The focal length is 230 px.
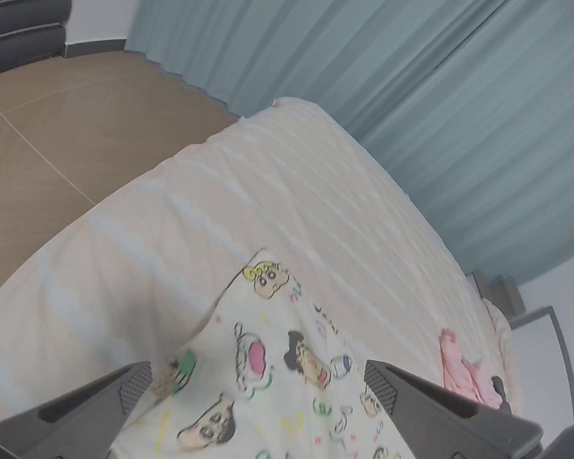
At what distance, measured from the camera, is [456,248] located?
1349 millimetres

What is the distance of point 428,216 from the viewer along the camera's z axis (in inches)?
50.91

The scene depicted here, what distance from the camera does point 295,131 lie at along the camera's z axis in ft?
1.783

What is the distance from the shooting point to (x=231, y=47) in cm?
106.2

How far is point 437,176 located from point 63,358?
4.895 feet

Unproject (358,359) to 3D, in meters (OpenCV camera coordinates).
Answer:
(0.094, 0.160, 0.255)

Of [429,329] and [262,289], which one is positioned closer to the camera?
[262,289]

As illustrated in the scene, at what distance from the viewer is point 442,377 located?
371mm

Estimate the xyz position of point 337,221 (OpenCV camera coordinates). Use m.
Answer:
(0.090, -0.015, 0.406)

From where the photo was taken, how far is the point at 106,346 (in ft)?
0.378

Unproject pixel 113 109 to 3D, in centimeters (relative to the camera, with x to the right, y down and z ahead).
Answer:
(-74.5, -56.4, 77.8)

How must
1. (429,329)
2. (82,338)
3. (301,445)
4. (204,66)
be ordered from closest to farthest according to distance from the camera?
(82,338) < (301,445) < (429,329) < (204,66)

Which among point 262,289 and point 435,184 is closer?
point 262,289

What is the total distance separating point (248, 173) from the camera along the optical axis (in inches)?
12.87

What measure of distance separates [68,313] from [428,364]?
0.536m

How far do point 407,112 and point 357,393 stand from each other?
1.226 metres

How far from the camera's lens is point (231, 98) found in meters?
1.246

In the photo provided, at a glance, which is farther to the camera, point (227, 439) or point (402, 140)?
point (402, 140)

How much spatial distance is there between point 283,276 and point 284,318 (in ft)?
0.162

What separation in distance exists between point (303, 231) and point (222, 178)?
0.133 meters

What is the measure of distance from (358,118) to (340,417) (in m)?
1.250

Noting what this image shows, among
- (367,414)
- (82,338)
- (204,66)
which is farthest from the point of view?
(204,66)

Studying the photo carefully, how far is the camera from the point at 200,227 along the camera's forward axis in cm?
22.4
